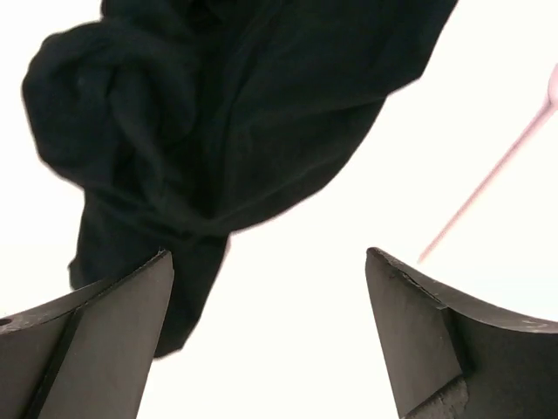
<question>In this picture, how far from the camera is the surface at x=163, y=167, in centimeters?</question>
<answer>22.5 cm.</answer>
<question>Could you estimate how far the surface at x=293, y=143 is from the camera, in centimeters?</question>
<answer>22.8 cm.</answer>
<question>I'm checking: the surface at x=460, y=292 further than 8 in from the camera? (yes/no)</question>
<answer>No.</answer>
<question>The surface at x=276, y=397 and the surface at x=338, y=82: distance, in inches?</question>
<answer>9.7 in.</answer>
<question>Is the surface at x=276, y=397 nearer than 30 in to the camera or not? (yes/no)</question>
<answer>Yes.</answer>
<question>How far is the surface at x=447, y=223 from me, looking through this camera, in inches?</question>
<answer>10.1 in.</answer>
